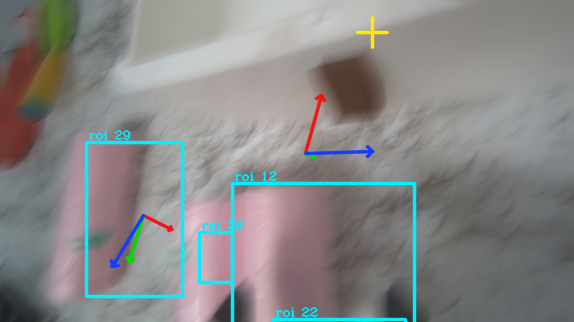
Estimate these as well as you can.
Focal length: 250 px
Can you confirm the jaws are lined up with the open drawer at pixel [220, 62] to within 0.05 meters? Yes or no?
no

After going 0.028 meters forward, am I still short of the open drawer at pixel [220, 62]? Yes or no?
yes

